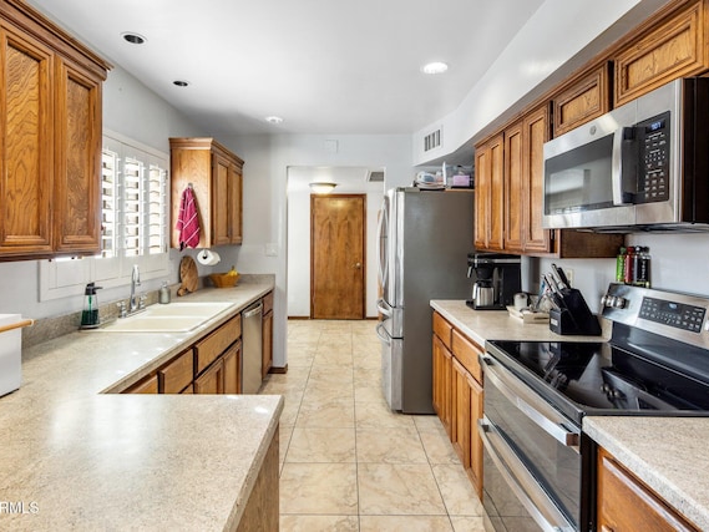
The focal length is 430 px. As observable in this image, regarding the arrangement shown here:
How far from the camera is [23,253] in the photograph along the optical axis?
4.57 feet

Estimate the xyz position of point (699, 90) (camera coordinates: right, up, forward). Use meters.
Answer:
(0.95, 0.48, 1.21)

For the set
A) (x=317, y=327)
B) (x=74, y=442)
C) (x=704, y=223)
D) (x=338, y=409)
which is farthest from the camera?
(x=317, y=327)

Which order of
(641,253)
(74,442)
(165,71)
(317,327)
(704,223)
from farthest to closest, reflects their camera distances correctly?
(317,327)
(165,71)
(641,253)
(704,223)
(74,442)

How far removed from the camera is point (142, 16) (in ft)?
6.83

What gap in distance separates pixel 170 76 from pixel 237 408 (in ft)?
8.05

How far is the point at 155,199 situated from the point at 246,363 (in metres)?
1.38

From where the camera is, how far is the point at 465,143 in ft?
11.1

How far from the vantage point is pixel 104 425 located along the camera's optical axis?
1.10 m

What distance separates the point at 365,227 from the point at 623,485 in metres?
6.43

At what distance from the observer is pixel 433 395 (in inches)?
129

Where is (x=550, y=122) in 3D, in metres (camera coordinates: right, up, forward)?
(0.94, 0.69, 2.10)

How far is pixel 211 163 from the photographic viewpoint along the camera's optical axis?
3410 millimetres

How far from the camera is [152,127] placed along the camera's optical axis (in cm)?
312

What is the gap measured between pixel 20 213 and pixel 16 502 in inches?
38.2

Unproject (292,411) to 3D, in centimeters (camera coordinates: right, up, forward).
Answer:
(-48, -113, 334)

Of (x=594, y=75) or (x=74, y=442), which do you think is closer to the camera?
(x=74, y=442)

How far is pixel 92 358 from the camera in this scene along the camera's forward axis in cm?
173

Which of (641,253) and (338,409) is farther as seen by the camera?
(338,409)

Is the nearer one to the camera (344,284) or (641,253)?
(641,253)

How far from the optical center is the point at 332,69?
8.97 ft

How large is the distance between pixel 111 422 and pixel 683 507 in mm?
1267

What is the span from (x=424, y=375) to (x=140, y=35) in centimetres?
284
